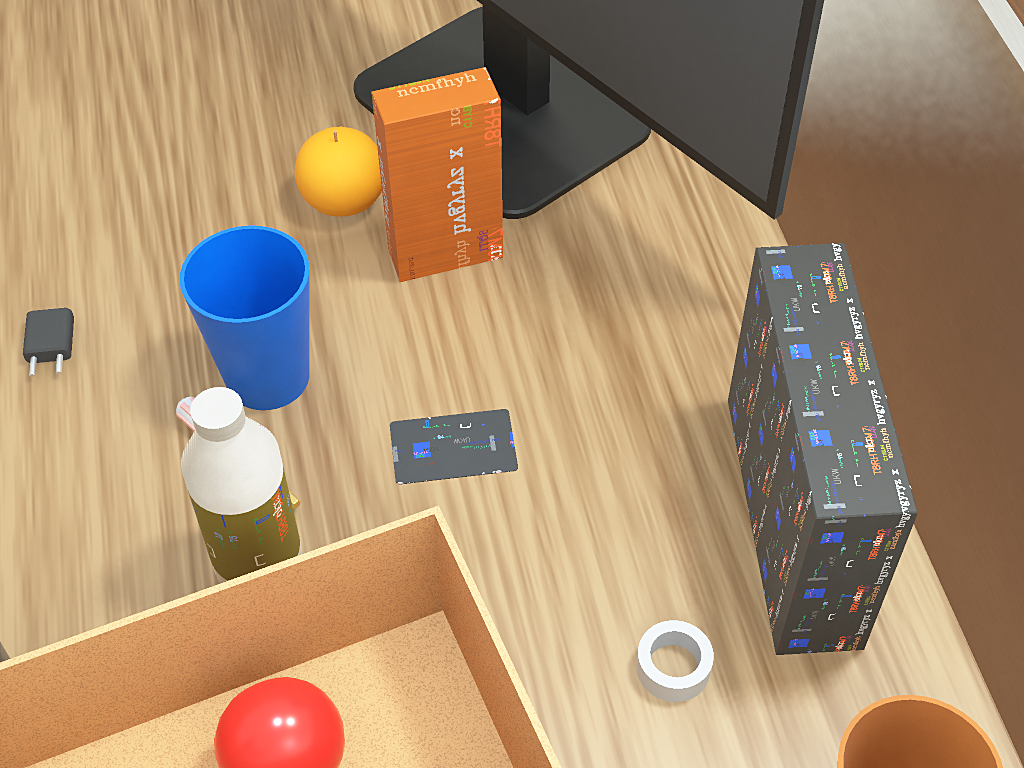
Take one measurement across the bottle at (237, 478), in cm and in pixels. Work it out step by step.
True size ≈ 5.8 cm
Opposite edges: (189, 494), (282, 464)
Apparent size = sqrt((282 - 189)^2 + (494 - 464)^2) = 98 px
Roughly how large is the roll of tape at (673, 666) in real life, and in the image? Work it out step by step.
True size ≈ 5.1 cm
Opposite edges: (668, 700), (681, 621)
Apparent size = sqrt((681 - 668)^2 + (700 - 621)^2) = 80 px
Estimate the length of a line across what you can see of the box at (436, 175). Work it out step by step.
True size ≈ 8.8 cm
Opposite edges: (381, 181), (501, 168)
Apparent size = sqrt((501 - 381)^2 + (181 - 168)^2) = 121 px
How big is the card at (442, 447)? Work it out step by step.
True size ≈ 8.5 cm
Opposite edges: (393, 453), (513, 439)
Apparent size = sqrt((513 - 393)^2 + (453 - 439)^2) = 121 px
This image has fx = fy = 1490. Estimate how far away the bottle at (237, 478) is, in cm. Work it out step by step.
Depth = focal length * true size / apparent size = 1490 * 5.8 / 98 = 88.2 cm
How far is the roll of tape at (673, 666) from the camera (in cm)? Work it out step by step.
Depth = focal length * true size / apparent size = 1490 * 5.1 / 80 = 95.0 cm
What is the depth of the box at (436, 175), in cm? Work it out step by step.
Depth = focal length * true size / apparent size = 1490 * 8.8 / 121 = 108.4 cm
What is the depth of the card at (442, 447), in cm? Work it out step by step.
Depth = focal length * true size / apparent size = 1490 * 8.5 / 121 = 104.7 cm
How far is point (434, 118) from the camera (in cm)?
102.2
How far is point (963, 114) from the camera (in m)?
1.138
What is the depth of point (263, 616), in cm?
88.3
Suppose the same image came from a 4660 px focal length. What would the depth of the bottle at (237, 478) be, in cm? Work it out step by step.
Depth = focal length * true size / apparent size = 4660 * 5.8 / 98 = 275.8 cm
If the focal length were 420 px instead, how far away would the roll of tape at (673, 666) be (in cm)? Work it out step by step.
Depth = focal length * true size / apparent size = 420 * 5.1 / 80 = 26.8 cm
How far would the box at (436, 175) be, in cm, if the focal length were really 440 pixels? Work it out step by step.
Depth = focal length * true size / apparent size = 440 * 8.8 / 121 = 32.0 cm
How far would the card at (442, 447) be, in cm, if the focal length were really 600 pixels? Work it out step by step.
Depth = focal length * true size / apparent size = 600 * 8.5 / 121 = 42.1 cm
